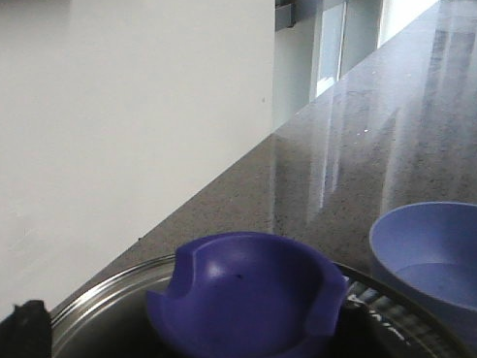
Should you shift left or right to be lined up with the periwinkle ribbed bowl located at (436, 251)? right
How far forward, along the gripper's axis, is the periwinkle ribbed bowl located at (436, 251) from the tips of the jaws, in mm? No need to be exact. about 289 millimeters
